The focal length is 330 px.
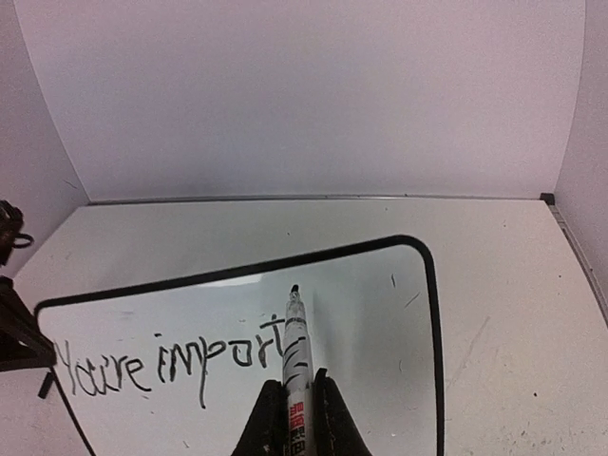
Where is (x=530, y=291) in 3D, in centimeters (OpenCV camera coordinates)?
(31.1, 8.1, 35.6)

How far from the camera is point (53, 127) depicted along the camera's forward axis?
0.691m

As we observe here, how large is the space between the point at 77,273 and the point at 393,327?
612mm

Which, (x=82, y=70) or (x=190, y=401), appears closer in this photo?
(x=190, y=401)

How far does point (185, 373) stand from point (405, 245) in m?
0.163

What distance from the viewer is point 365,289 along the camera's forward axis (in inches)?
7.44

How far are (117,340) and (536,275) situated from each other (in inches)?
19.43

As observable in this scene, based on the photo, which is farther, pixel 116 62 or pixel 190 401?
pixel 116 62

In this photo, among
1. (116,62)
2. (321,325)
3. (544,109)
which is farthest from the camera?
(116,62)

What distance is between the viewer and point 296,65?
49.8 centimetres

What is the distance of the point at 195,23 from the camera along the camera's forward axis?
0.477 m

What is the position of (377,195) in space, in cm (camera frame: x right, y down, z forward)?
(15.6, -6.8, 62.5)

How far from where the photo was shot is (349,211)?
561 millimetres

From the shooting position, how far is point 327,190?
0.649 metres

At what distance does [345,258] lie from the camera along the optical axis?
188 mm

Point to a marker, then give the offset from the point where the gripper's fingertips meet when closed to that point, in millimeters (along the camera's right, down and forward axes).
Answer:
(294, 346), offset (-3, -11, 16)

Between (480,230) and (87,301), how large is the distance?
1.692ft

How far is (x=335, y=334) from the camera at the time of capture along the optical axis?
0.629ft
